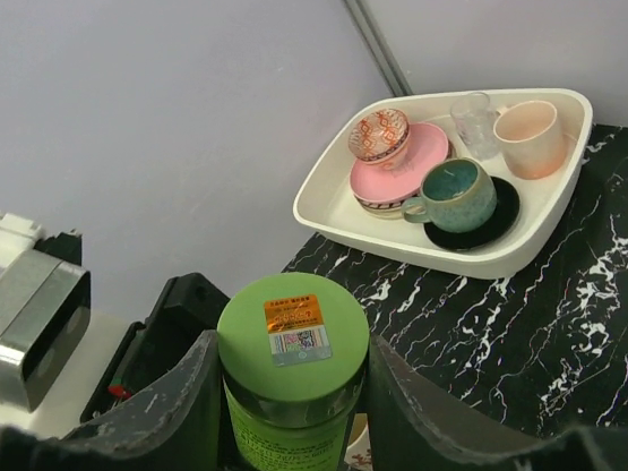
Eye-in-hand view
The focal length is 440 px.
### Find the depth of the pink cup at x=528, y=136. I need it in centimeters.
67.0

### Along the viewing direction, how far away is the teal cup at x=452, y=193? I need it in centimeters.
66.0

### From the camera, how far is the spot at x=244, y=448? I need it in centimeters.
16.8

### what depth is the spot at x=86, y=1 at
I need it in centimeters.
60.8

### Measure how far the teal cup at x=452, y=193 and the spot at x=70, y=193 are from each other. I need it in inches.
22.8

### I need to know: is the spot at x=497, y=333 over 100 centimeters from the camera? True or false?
False

